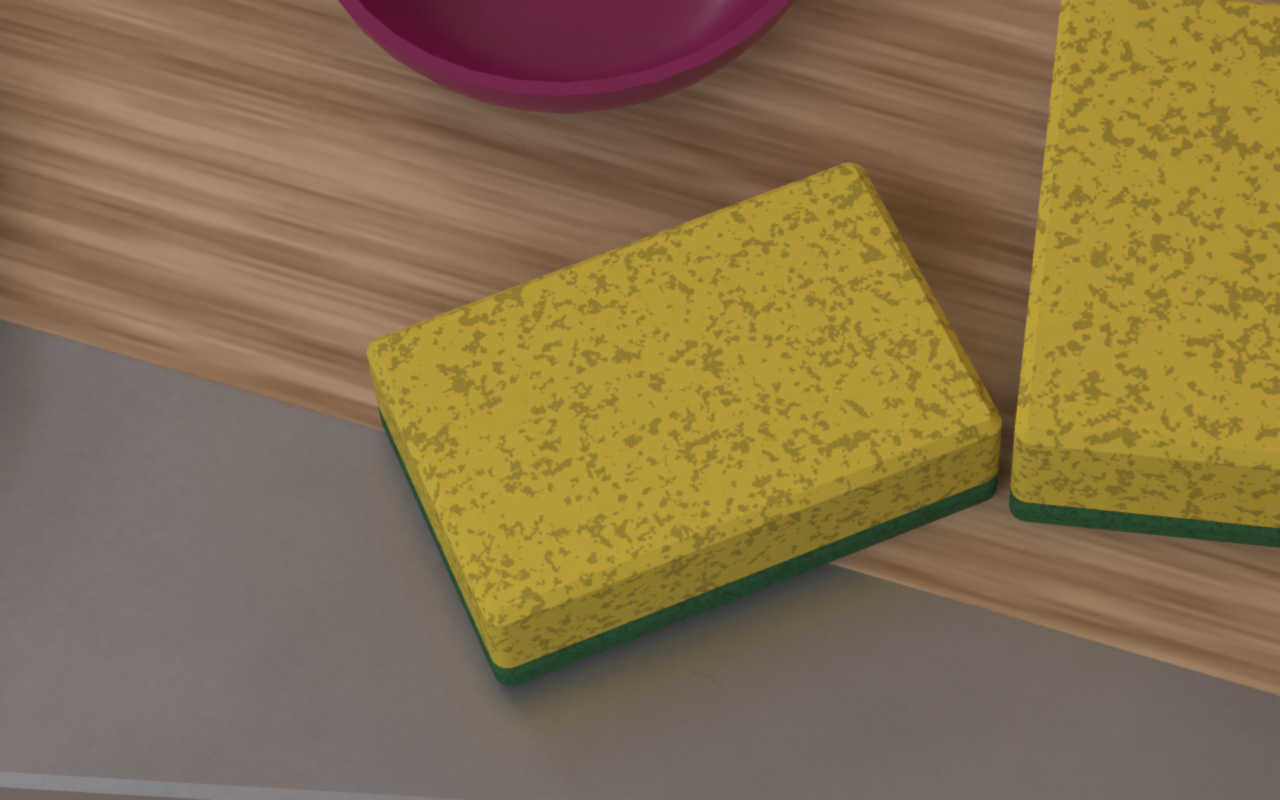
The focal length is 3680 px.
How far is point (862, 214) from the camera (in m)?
0.656
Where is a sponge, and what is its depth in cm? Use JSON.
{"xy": [684, 421], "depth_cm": 63.6}
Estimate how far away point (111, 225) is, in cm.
69.4
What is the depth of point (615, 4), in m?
0.711
